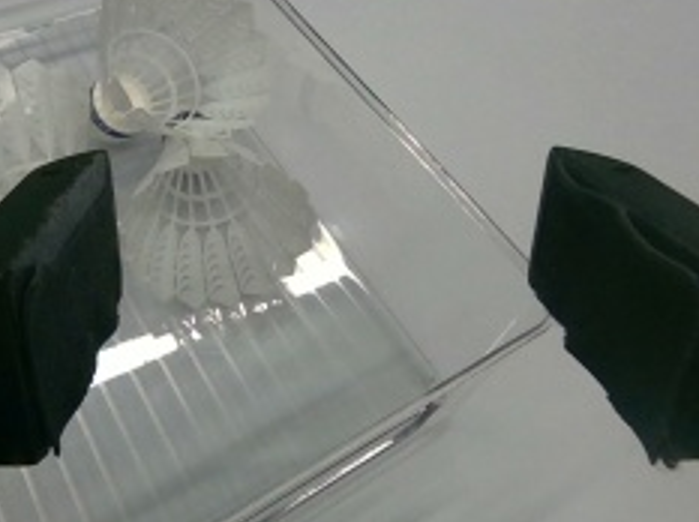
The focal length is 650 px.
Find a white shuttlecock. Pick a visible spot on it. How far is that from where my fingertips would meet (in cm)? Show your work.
Where the fingertips would meet: pixel (311, 190), depth: about 10.8 cm
White shuttlecock: pixel (181, 85), depth: about 24.9 cm
Forward = object depth - fingertip depth = 24.9 - 10.8 = 14.1 cm
Right of the fingertips: about -4.3 cm
Down from the fingertips: about -4.7 cm
Distance = sqrt(forward^2 + right^2 + down^2) = sqrt(14.1^2 + (-4.3)^2 + (-4.7)^2) = 15.5 cm
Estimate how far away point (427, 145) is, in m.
0.299
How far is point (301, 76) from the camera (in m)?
0.315
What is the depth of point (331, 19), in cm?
34.5
